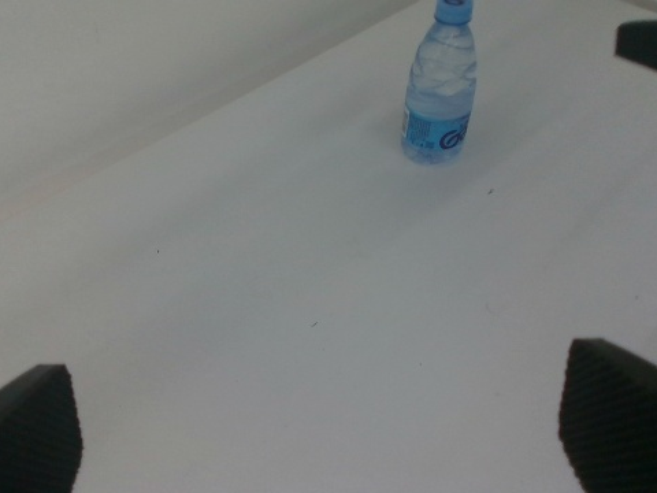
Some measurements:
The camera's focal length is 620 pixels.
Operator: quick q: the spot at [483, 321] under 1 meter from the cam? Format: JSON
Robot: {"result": true}
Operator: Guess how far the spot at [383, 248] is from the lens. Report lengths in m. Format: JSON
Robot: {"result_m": 0.575}
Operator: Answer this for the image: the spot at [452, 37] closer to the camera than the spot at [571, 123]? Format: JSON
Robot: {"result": true}
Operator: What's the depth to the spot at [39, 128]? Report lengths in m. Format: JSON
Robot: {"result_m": 0.621}
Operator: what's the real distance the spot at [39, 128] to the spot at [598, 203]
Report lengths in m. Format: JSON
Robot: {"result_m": 0.561}
